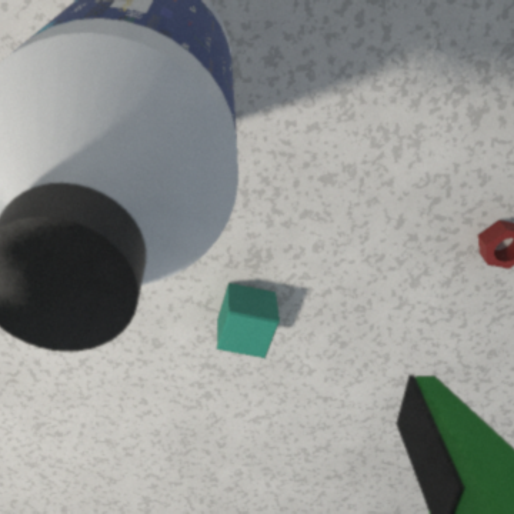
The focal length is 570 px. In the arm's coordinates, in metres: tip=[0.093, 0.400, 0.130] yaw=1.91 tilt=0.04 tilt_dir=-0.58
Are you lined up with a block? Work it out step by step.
Block: at (247, 320)
Going straight down, the gripper lands at: (185, 138)
Offset right in the image ≈ 0.029 m
Offset up in the image ≈ -0.080 m
Image right, in the arm's axes = (cos(yaw), sin(yaw)) = (cos(1.91), sin(1.91)) = (-0.333, 0.943)
Image up, in the arm's axes = (-sin(yaw), cos(yaw)) = (-0.943, -0.333)
Move = offset right × image right + offset up × image up = 0.029 × (-0.333, 0.943) + (-0.080) × (-0.943, -0.333) = (0.066, 0.054) m
Goal = tip + move = (0.093, 0.400) + (0.066, 0.054) = (0.159, 0.454) m
Distance to move = √(0.066² + 0.054²) = 0.085 m
Lined up (within 0.02 m)? 0.085 ≥ 0.02, so no
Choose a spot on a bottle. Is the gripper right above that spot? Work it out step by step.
Bottle: at (100, 147)
Going straight down, the gripper lands at: (185, 138)
Offset right in the image ≈ -0.010 m
Offset up in the image ≈ 0.049 m
Image right, in the arm's axes = (cos(yaw), sin(yaw)) = (cos(1.91), sin(1.91)) = (-0.333, 0.943)
Image up, in the arm's axes = (-sin(yaw), cos(yaw)) = (-0.943, -0.333)
Move = offset right × image right + offset up × image up = -0.010 × (-0.333, 0.943) + 0.049 × (-0.943, -0.333) = (-0.043, -0.026) m
Goal = tip + move = (0.093, 0.400) + (-0.043, -0.026) = (0.050, 0.374) m
Distance to move = √((-0.043)² + (-0.026)²) = 0.050 m
Lined up (within 0.02 m)? 0.050 ≥ 0.02, so no
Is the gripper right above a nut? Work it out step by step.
Nut: at (506, 253)
Going straight down, the gripper lands at: (185, 138)
Offset right in the image ≈ 0.151 m
Offset up in the image ≈ -0.054 m
Image right, in the arm's axes = (cos(yaw), sin(yaw)) = (cos(1.91), sin(1.91)) = (-0.333, 0.943)
Image up, in the arm's axes = (-sin(yaw), cos(yaw)) = (-0.943, -0.333)
Move = offset right × image right + offset up × image up = 0.151 × (-0.333, 0.943) + (-0.054) × (-0.943, -0.333) = (0.001, 0.160) m
Goal = tip + move = (0.093, 0.400) + (0.001, 0.160) = (0.094, 0.560) m
Distance to move = √(0.001² + 0.160²) = 0.160 m
Lined up (within 0.02 m)? 0.160 ≥ 0.02, so no
